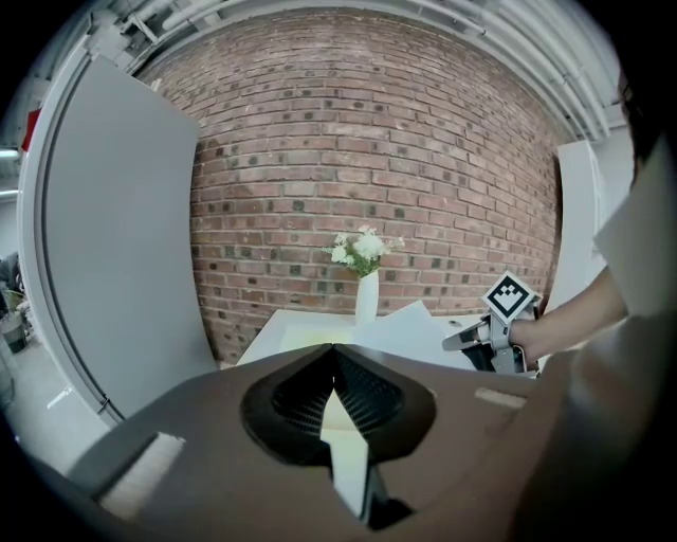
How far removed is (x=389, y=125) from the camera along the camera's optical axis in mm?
469

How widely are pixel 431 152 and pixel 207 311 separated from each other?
121.8cm

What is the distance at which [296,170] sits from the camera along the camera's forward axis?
512mm

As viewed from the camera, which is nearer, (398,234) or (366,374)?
(366,374)

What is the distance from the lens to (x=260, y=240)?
1.879 ft

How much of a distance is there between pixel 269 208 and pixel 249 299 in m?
0.39

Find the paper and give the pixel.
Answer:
[407,327]

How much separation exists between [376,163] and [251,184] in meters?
0.47

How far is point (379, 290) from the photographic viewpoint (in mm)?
622

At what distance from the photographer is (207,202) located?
0.53 metres

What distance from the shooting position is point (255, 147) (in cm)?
48.6

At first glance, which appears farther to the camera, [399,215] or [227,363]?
[227,363]

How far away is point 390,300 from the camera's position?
2.075 ft

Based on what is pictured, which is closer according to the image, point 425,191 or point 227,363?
point 425,191

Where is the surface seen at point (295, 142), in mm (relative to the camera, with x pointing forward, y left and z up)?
(487, 149, 468)

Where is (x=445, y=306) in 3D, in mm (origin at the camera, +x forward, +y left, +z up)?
(645, -509, -173)

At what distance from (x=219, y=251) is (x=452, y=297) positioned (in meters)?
1.05

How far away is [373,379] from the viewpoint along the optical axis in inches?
2.68
